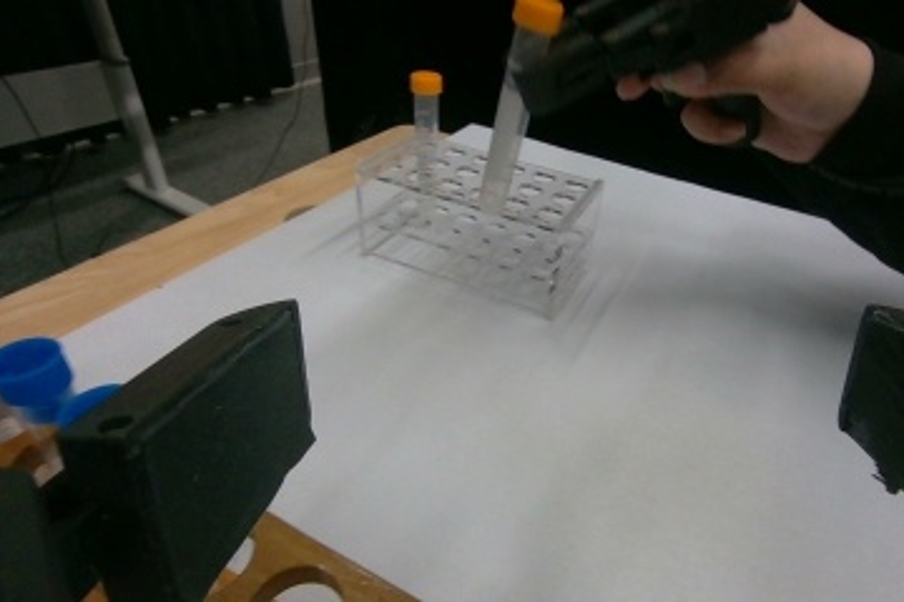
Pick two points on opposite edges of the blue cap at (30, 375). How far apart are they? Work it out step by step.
Physical size ≈ 2.3 cm
Endpoints: (16, 341), (48, 420)
Size in the image = √((48 − 16)² + (420 − 341)²) = 85 px
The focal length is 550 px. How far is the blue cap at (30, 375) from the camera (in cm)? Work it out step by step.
Depth = focal length × physical size / size in the image = 550 × 2.3 / 85 = 14.9 cm
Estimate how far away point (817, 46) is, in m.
0.258
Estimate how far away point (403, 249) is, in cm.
41.7
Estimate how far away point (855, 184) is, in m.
0.315
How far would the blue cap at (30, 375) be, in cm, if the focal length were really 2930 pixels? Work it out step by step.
Depth = focal length × physical size / size in the image = 2930 × 2.3 / 85 = 79.3 cm
